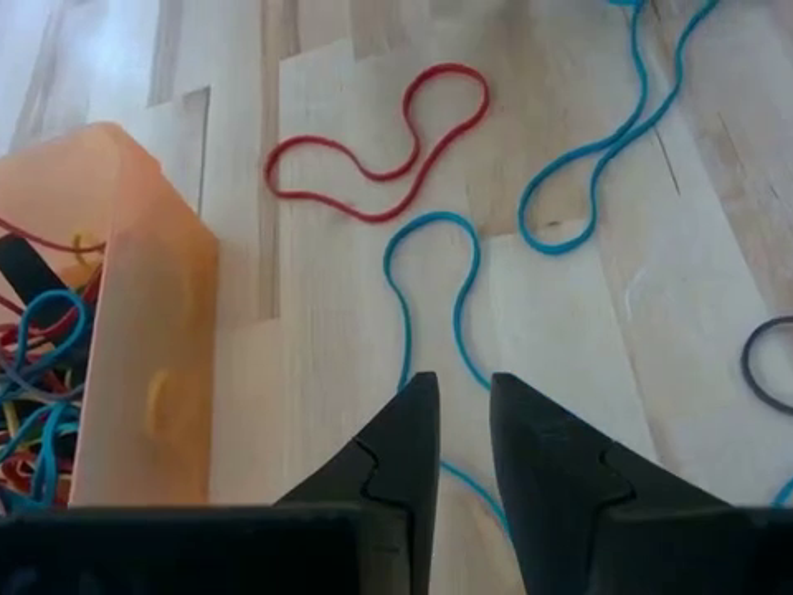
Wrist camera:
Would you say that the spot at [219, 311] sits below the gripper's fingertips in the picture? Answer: no
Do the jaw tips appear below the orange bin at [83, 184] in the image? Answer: yes
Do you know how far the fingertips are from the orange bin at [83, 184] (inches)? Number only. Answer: 8.1
